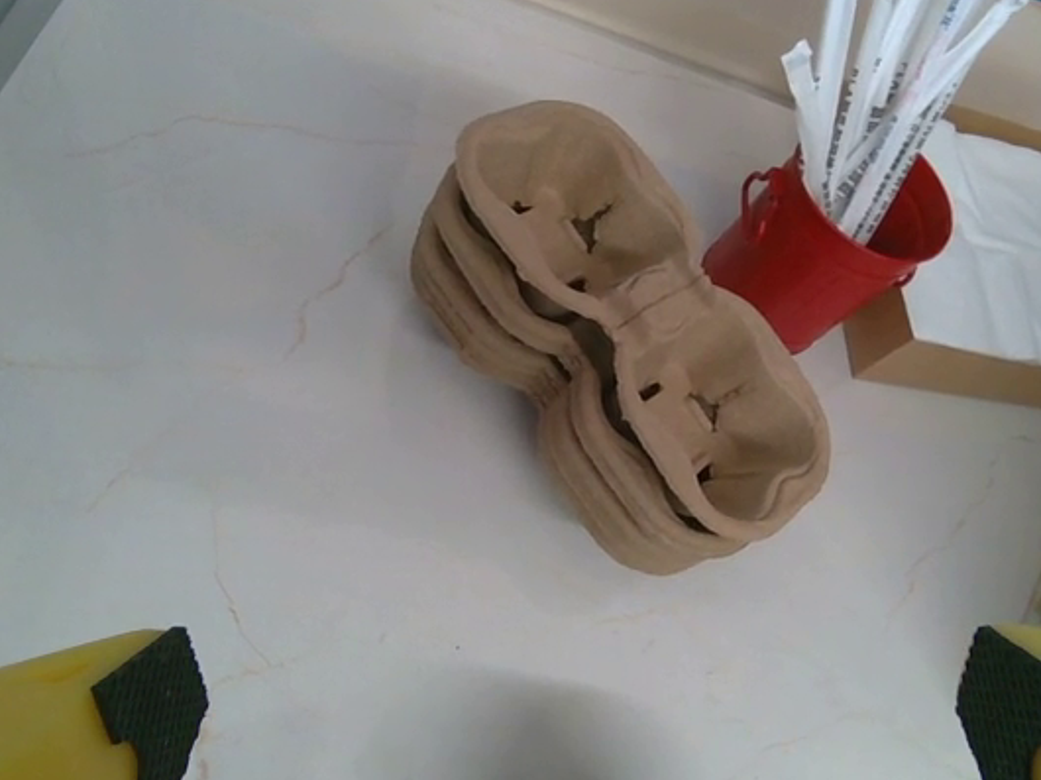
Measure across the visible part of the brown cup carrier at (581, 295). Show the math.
Actual span ~ 20.5 cm
Edge pixels: (464, 131), (756, 539)
Span in the image = sqrt((756 - 464)**2 + (539 - 131)**2) = 502 px
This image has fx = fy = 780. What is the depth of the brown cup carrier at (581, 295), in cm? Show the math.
Depth = focal length * actual span / span in the image = 780 * 20.5 / 502 = 31.9 cm
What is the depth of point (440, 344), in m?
0.42
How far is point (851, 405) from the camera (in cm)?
49.1
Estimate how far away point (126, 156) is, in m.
0.41
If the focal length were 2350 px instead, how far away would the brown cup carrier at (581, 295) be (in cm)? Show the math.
Depth = focal length * actual span / span in the image = 2350 * 20.5 / 502 = 96.0 cm
